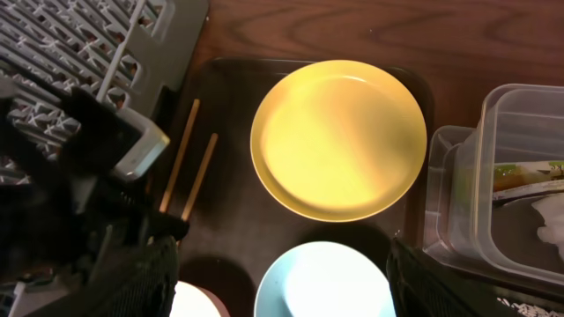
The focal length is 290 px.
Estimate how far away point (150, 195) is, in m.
0.348
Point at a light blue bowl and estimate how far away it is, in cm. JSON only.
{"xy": [323, 281], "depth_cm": 27.9}
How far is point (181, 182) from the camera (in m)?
0.346
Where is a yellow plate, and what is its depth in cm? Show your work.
Pixel: (339, 135)
Edge pixels: (250, 141), (426, 141)
Size in the image = 426 - 250 = 176 px
True size: about 18.5 cm
Distance = focal length * true size / size in the image = 290 * 18.5 / 176 = 30.5 cm
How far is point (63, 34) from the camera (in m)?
0.442
